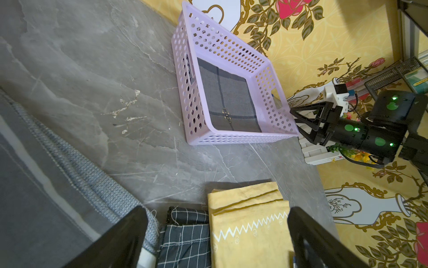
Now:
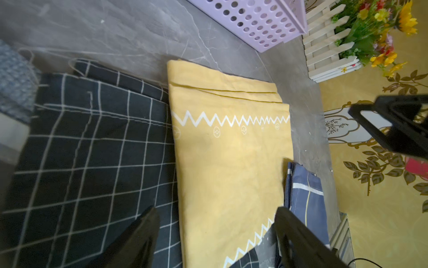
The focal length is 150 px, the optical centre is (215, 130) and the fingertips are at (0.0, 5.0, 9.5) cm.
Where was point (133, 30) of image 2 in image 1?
[189, 173]
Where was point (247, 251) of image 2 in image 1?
out of view
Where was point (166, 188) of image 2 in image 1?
out of view
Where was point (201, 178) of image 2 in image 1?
out of view
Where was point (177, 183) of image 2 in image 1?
out of view
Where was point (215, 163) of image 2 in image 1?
[236, 265]
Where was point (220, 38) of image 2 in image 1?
[235, 158]
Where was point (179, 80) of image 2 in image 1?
[215, 206]
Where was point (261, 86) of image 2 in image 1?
[265, 188]
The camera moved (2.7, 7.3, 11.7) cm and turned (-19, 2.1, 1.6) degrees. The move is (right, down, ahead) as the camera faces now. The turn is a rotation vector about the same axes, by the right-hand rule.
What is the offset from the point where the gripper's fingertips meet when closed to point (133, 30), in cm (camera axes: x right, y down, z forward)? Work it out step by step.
Match in image 1: (189, 173)
Lens distortion: small, but non-square pixels can throw off triangulation
Depth ~ 14.3 cm
Right of the camera ~ -7.8 cm
Down from the camera ~ -8.9 cm
Offset = (right, down, depth) - fingertips = (-7.8, -8.9, 14.3) - (0.0, 5.0, 9.5) = (-7.8, -13.9, 4.8) cm
Between the fingers? no
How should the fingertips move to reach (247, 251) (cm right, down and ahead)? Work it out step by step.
Match in image 1: out of view, so can't triangulate
Depth ~ 17.7 cm
Right of the camera ~ 3.8 cm
Down from the camera ~ 13.4 cm
Offset = (right, down, depth) - fingertips = (3.8, 13.4, 17.7) - (0.0, 5.0, 9.5) = (3.8, 8.4, 8.2) cm
Between the fingers? no
